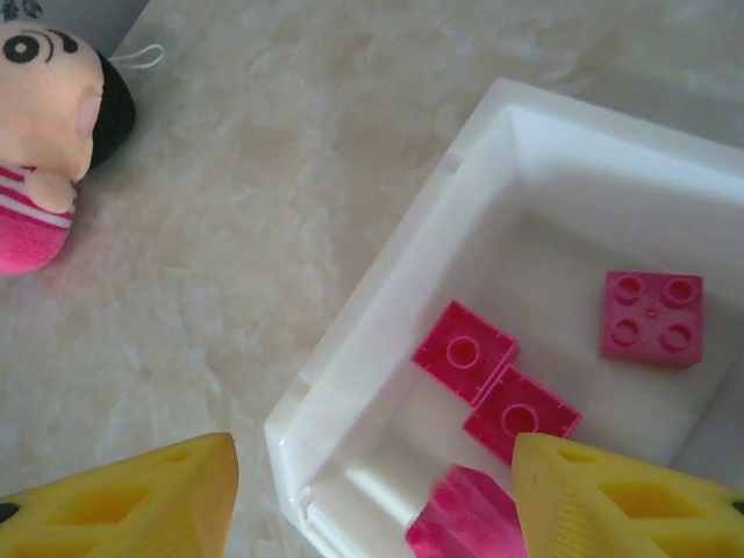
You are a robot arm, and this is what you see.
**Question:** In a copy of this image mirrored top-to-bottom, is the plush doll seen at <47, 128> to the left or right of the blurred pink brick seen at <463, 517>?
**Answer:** left

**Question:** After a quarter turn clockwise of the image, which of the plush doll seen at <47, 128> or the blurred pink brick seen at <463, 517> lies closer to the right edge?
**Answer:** the plush doll

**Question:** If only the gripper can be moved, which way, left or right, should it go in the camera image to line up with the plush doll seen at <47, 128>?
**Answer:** left

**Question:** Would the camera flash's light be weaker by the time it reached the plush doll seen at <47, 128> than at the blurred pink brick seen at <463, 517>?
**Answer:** yes

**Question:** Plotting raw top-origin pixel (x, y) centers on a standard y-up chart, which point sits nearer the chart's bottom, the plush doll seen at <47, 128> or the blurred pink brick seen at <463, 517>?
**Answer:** the plush doll

